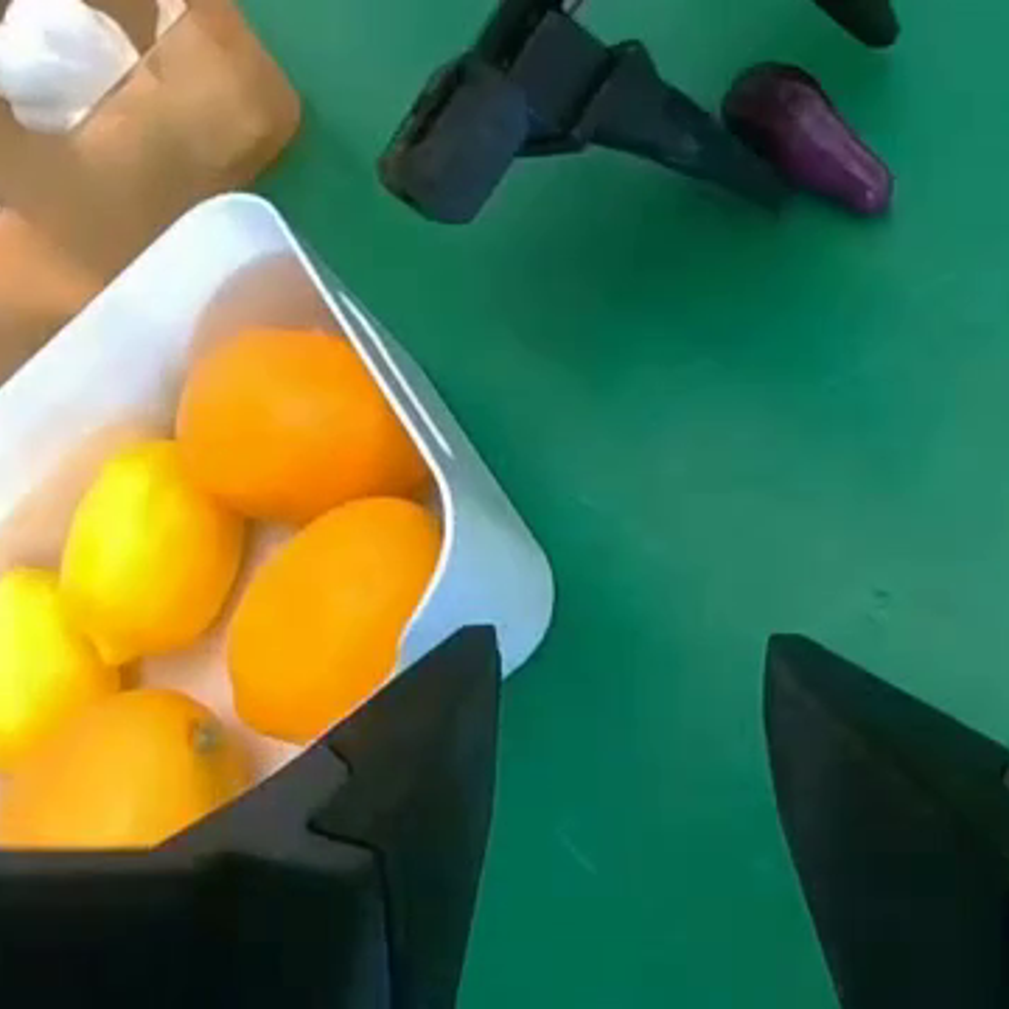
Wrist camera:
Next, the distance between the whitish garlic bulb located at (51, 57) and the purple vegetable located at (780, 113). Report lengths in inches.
About 11.3 in.
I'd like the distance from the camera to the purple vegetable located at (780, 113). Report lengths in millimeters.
About 253 mm.
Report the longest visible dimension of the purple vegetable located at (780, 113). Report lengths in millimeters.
About 57 mm.
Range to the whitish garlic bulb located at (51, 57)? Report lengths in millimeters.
About 353 mm.
